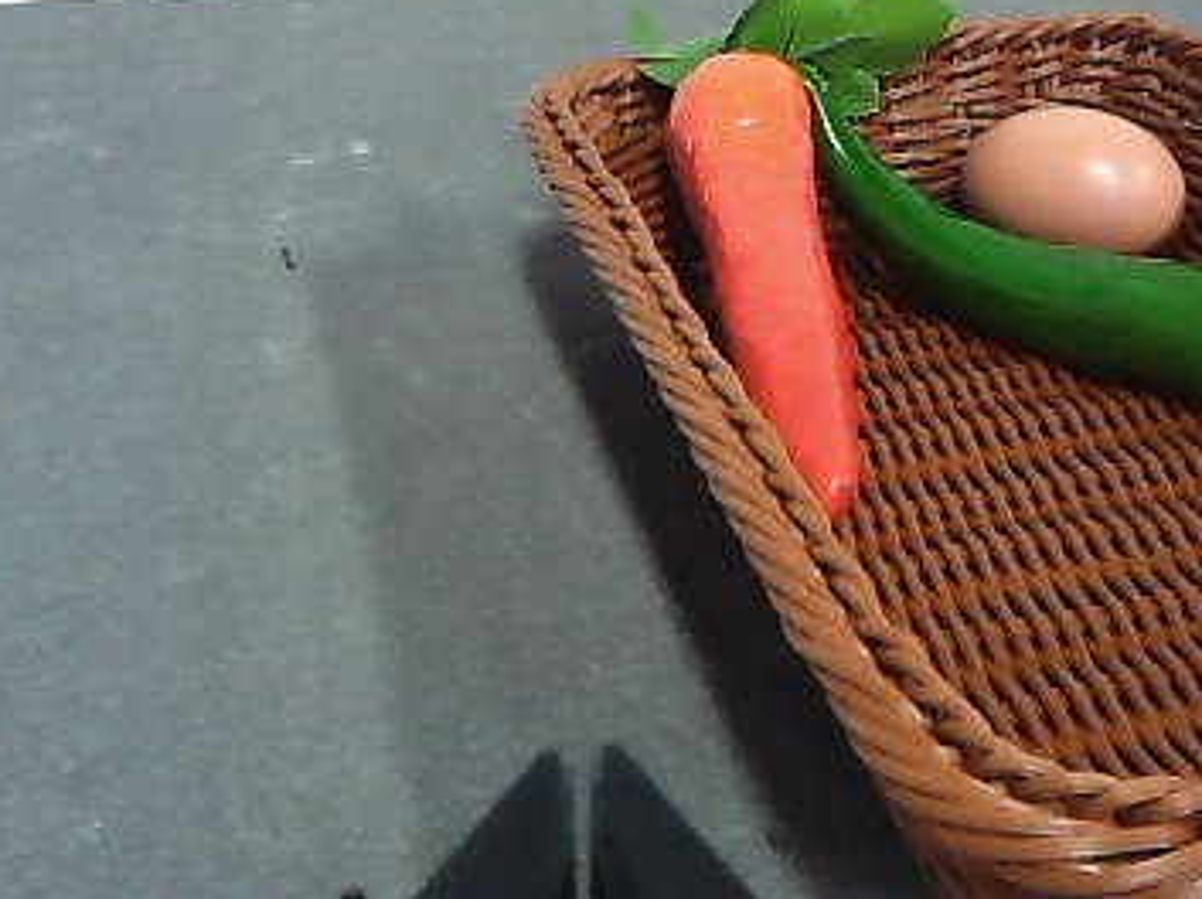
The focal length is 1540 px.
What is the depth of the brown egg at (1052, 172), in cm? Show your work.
True span ~ 5.9 cm
Endpoints: (968, 159), (1186, 195)
Apparent span = sqrt((1186 - 968)**2 + (195 - 159)**2) = 221 px
Distance from the camera = focal length * true span / apparent span = 1540 * 5.9 / 221 = 41.1 cm
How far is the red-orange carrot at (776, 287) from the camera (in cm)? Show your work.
True span ~ 2.9 cm
Endpoints: (711, 299), (832, 277)
Apparent span = sqrt((832 - 711)**2 + (299 - 277)**2) = 123 px
Distance from the camera = focal length * true span / apparent span = 1540 * 2.9 / 123 = 36.3 cm
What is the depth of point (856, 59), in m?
0.439
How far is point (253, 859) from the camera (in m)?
0.280
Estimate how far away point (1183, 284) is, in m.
0.363
